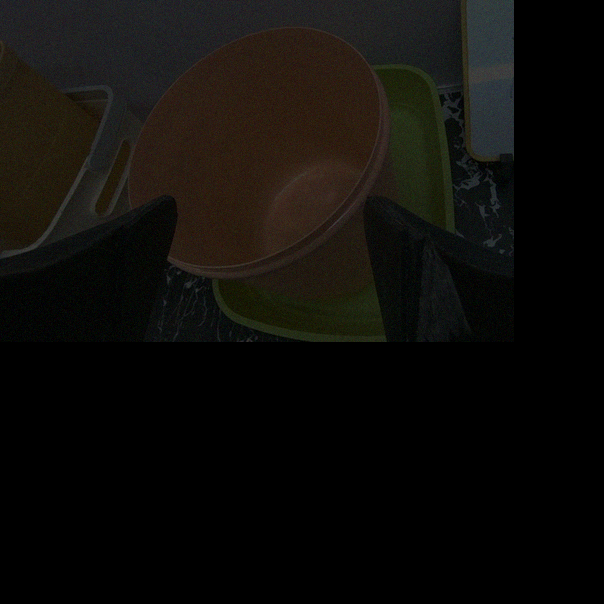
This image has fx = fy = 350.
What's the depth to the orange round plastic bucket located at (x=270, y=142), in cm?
Somewhere near 47.0 centimetres.

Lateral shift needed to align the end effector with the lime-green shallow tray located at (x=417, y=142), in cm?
I'd say 19.8 centimetres right.

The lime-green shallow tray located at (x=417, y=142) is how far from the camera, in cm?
The depth is 49.7 centimetres.

